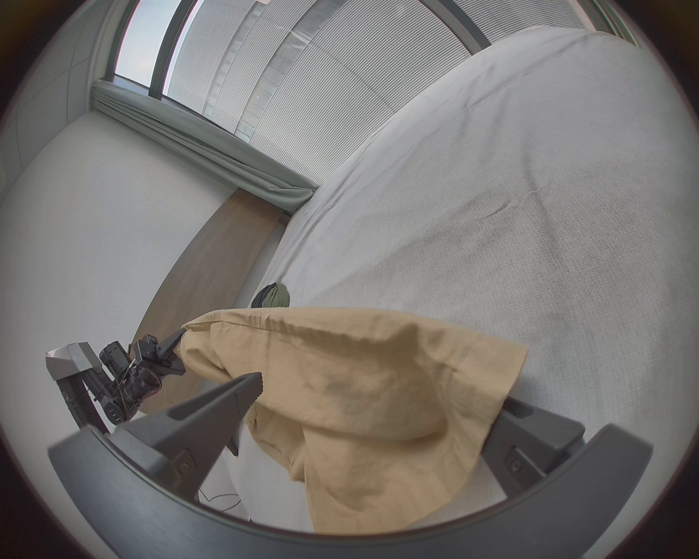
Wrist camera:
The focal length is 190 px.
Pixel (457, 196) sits 19 cm from the camera.
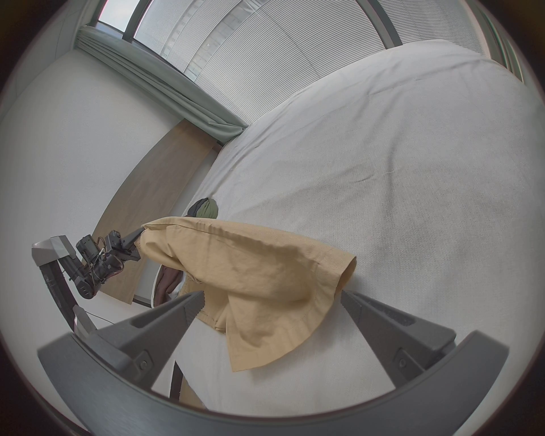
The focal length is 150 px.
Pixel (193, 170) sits 109 cm from the camera.
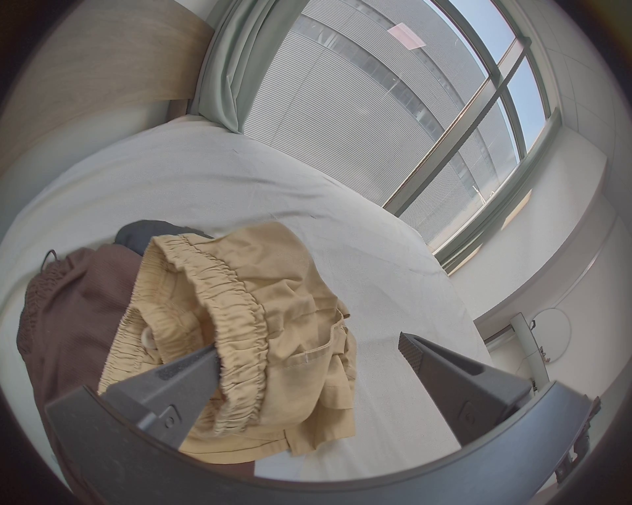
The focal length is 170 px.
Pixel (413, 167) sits 121 cm from the camera.
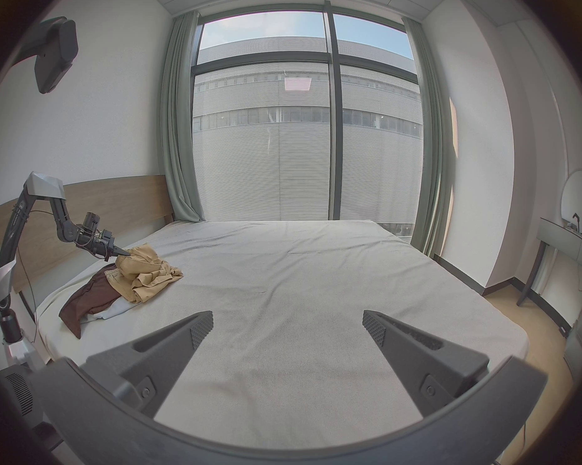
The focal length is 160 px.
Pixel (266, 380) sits 25 cm from the camera.
